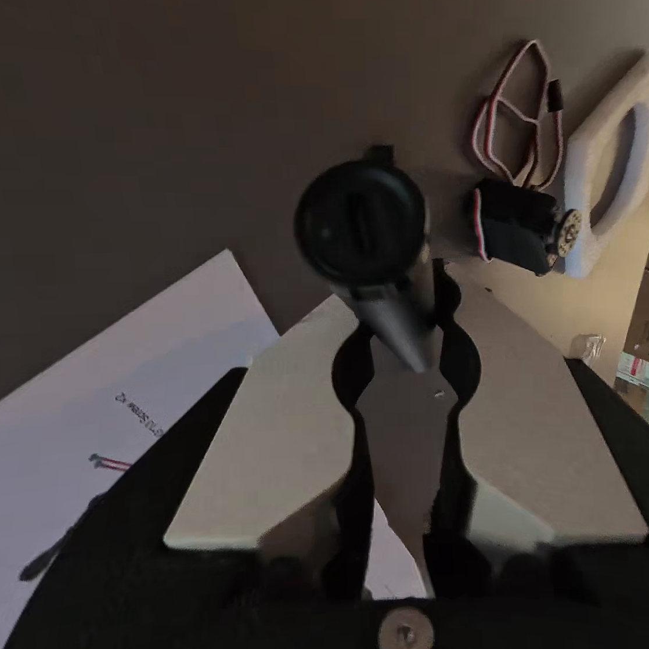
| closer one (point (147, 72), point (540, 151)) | point (147, 72) |
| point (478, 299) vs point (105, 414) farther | point (105, 414) |
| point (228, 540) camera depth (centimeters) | 7 |
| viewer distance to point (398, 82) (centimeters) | 16 |
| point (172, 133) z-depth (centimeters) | 12 |
